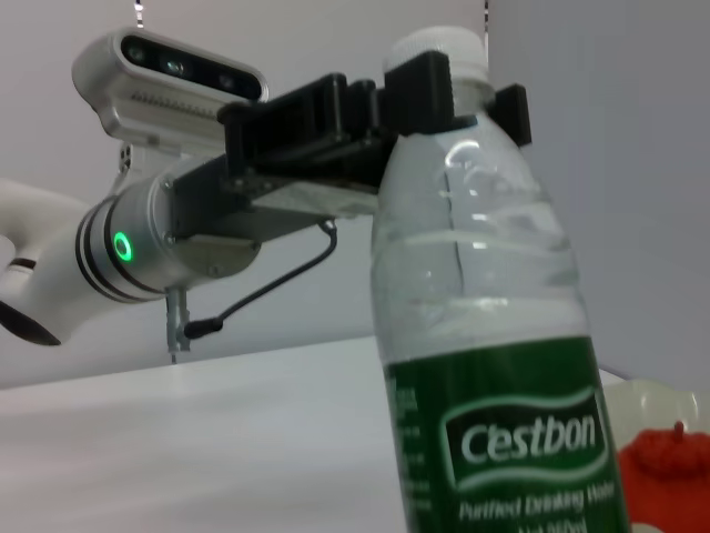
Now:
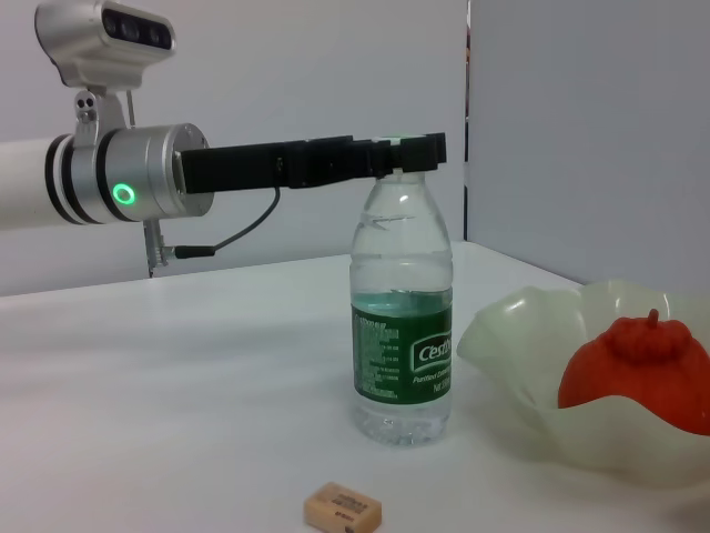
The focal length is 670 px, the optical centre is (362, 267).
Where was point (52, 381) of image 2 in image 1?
[73, 483]
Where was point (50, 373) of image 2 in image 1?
[71, 474]
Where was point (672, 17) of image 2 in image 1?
[686, 112]
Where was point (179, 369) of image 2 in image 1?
[198, 469]
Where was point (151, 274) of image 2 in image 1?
[174, 360]
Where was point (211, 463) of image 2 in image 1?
out of view
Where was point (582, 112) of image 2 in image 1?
[601, 200]
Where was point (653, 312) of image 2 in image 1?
[679, 423]
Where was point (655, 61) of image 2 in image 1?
[670, 154]
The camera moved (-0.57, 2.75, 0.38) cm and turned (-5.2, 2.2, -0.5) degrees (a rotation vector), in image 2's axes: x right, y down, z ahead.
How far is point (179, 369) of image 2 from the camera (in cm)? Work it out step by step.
Match in image 1: (198, 469)
Lens distortion: small
Corrected for the turn = (198, 469) rotated by (5.2, -2.2, 0.5) degrees = (173, 404)
Disparity in y = 404 - 369 = 35 px
Pixels from centre = 404 - 267 = 137 px
Depth = (focal length × move down - pixels from centre × move ahead) / disparity = (670 × 2.75 - 137 × 0.38) / 35 = (1842.5 - 52.06) / 35 = 1790.44 / 35 = 51.2 cm
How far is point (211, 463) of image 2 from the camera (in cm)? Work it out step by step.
Match in image 1: out of view, so can't triangulate
Depth by eye ≈ 38.6 cm
